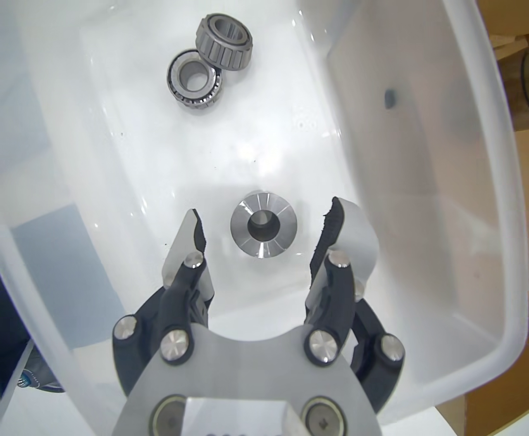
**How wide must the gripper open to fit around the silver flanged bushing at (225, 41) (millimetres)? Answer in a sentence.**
The breadth of the silver flanged bushing at (225, 41) is about 36 millimeters.

